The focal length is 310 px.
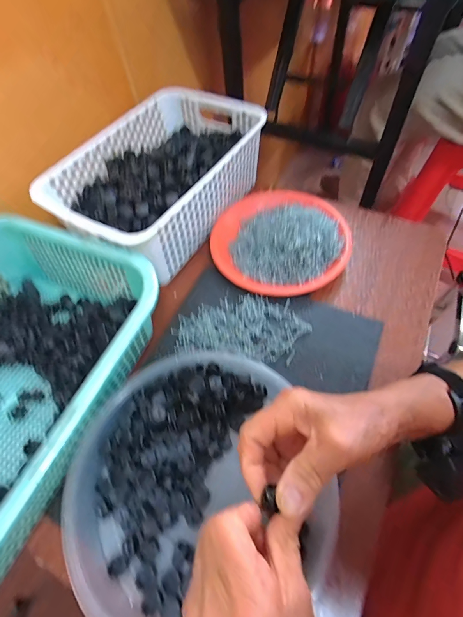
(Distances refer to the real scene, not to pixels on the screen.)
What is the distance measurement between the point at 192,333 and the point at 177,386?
0.242ft

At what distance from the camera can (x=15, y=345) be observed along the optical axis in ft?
1.282

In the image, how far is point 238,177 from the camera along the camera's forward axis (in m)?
0.473

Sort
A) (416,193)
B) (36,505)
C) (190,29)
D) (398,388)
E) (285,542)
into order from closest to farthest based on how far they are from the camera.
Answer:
(285,542) < (398,388) < (36,505) < (190,29) < (416,193)

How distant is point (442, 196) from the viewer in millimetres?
1196

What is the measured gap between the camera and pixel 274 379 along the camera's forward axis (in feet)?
1.045

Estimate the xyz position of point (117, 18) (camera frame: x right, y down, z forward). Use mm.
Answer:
(-183, -467, 496)

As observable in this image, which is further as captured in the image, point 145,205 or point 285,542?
point 145,205

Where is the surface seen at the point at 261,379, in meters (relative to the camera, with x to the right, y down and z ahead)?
(0.032, 0.075, 0.327)

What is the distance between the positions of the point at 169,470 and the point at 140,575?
3.24 inches

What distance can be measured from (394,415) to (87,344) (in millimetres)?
317

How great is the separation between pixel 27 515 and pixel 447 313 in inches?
39.70

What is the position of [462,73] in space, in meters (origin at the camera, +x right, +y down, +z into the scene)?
(0.443, -0.453, 0.594)

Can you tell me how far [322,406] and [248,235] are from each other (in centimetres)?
30.2

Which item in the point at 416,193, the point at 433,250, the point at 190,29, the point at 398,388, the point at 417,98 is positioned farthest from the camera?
the point at 416,193

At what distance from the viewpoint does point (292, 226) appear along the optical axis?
0.411 metres

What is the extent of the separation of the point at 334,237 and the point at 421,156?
2.363 ft

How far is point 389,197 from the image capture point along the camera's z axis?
108.0 centimetres

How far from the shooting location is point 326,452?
0.203m

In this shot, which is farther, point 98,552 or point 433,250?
point 433,250

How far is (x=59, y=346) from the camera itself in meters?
0.367

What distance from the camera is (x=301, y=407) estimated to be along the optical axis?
0.222 meters

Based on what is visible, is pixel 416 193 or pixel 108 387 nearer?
pixel 108 387
